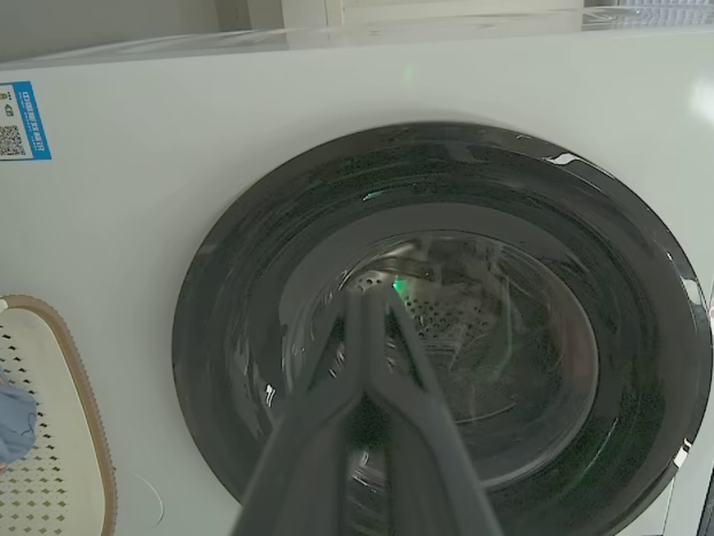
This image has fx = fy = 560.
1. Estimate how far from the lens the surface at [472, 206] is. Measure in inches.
The depth is 17.1 inches.
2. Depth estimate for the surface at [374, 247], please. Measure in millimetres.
Somewhere near 482 millimetres.
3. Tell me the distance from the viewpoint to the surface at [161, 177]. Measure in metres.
It's about 0.461 metres away.
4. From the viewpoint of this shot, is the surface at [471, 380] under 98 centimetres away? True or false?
True
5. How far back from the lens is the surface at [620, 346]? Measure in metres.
Around 0.475 metres.
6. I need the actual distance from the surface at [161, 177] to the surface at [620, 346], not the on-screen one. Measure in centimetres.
They're about 39.9 centimetres apart.
